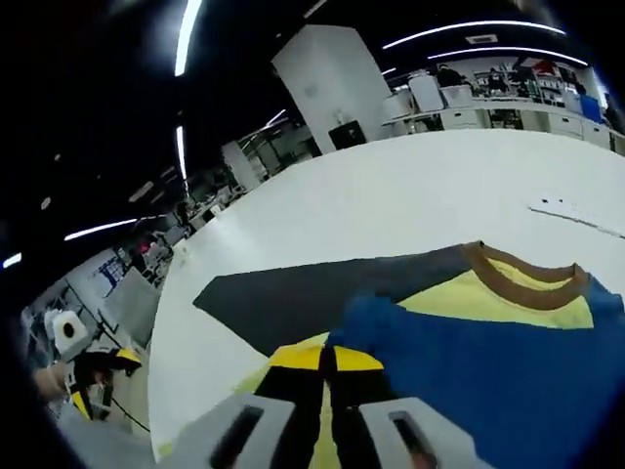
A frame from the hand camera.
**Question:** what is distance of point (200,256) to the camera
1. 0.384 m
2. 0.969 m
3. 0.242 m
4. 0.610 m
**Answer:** 4

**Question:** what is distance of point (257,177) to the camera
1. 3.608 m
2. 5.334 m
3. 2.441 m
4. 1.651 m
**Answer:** 2

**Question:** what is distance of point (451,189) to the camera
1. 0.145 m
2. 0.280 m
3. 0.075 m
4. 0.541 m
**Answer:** 2

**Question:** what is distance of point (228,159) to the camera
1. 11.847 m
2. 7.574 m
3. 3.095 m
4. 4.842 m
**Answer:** 4

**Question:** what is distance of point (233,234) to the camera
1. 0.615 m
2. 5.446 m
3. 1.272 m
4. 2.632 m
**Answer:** 1

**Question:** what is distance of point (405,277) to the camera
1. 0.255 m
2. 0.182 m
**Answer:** 2

